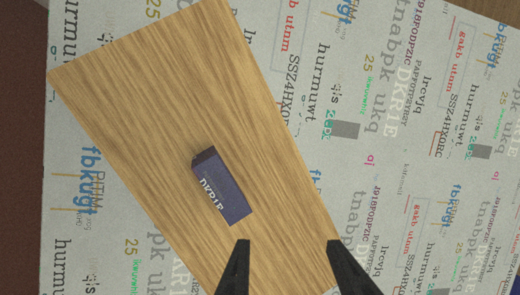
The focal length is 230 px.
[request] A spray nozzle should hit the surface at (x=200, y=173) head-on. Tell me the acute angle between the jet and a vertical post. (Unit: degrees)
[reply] 0°
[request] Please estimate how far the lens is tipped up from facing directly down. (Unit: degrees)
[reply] 18°
